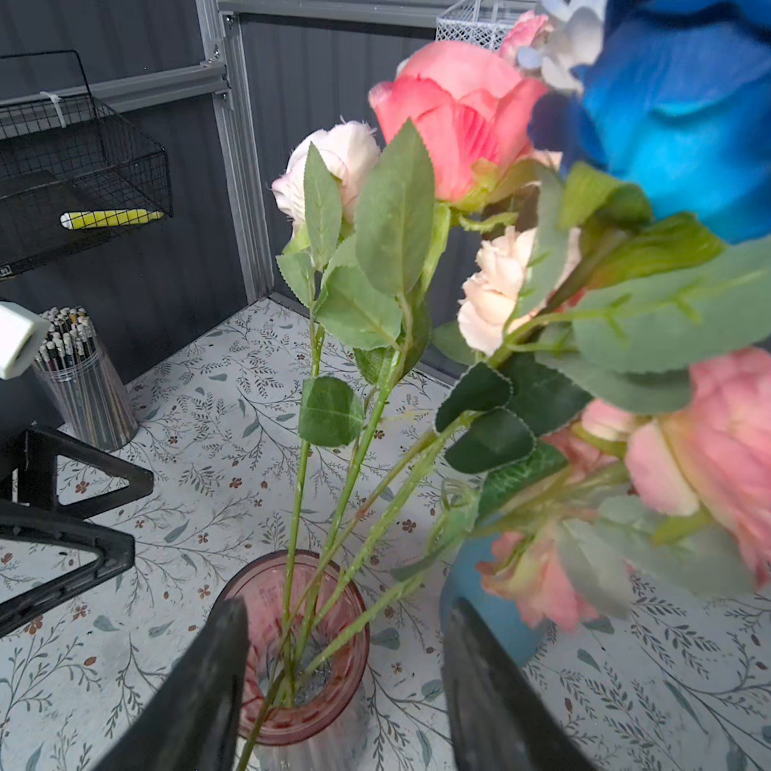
fingertip-to-peach rose seen at x=460, y=92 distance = 7.5 inches
fingertip aim correction toward the blue rose seen at x=743, y=100 = 3.0 inches right; 3.8 inches up
